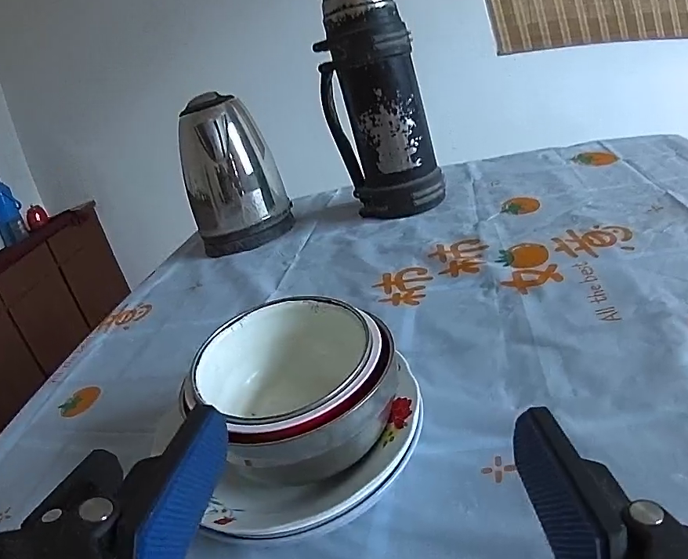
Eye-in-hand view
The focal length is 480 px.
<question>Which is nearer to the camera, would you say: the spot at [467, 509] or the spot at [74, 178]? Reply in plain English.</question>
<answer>Weighing the spot at [467, 509] against the spot at [74, 178] for camera distance, the nearer is the spot at [467, 509].</answer>
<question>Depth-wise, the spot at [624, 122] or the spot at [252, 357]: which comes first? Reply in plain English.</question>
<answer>For the spot at [624, 122] versus the spot at [252, 357], closer to the camera is the spot at [252, 357].</answer>
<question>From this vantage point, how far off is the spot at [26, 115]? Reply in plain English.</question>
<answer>The distance between the lens and the spot at [26, 115] is 2.247 meters.</answer>
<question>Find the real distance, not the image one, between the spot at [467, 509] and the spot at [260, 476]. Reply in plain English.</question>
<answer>From the spot at [467, 509] to the spot at [260, 476] it is 0.116 meters.</answer>
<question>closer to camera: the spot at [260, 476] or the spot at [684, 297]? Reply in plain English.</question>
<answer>Between the spot at [260, 476] and the spot at [684, 297], the lens is nearest to the spot at [260, 476].</answer>
